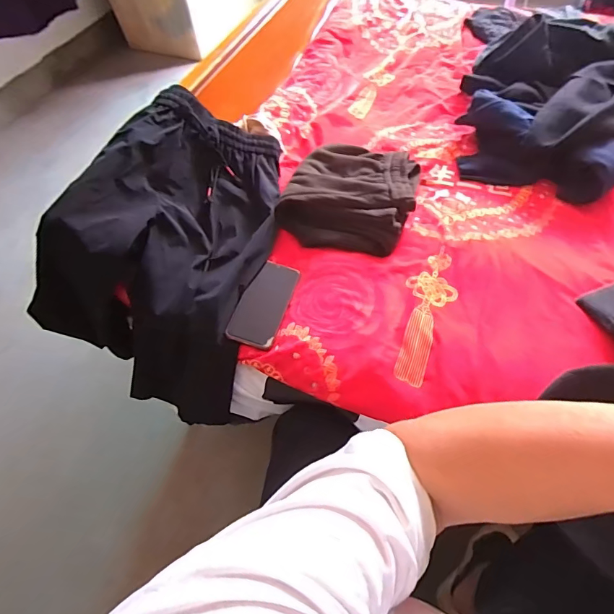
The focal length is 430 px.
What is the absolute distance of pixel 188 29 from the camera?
6.928 ft

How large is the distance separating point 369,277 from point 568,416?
1.575 feet

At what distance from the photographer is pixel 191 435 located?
1200 millimetres

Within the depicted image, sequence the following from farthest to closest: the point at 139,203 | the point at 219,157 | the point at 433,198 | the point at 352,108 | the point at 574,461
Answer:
1. the point at 352,108
2. the point at 433,198
3. the point at 219,157
4. the point at 139,203
5. the point at 574,461

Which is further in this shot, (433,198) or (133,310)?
(433,198)

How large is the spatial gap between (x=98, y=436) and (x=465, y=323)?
3.397 feet

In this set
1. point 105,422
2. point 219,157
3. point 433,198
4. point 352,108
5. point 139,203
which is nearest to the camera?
point 139,203

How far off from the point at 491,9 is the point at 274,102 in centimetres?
70.7

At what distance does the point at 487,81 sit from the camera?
3.266 feet

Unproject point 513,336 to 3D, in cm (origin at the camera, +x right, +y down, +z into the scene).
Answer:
(30.2, 4.4, 62.3)

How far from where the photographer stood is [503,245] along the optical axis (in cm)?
74.0

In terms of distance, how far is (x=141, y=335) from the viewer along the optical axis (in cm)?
68.8

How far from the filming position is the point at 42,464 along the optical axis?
123.7cm

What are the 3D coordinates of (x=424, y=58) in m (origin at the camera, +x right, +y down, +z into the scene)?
(0.317, -0.673, 1.155)

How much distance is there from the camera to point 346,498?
265 millimetres

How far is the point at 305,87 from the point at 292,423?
0.839 metres

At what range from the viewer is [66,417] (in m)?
1.241

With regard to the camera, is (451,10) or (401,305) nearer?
(401,305)

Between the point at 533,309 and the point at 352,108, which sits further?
the point at 352,108

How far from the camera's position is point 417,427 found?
30.8 cm

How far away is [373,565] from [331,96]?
3.531 feet

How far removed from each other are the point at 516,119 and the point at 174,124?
0.691m

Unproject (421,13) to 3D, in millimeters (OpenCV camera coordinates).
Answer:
(331, -849, 1236)
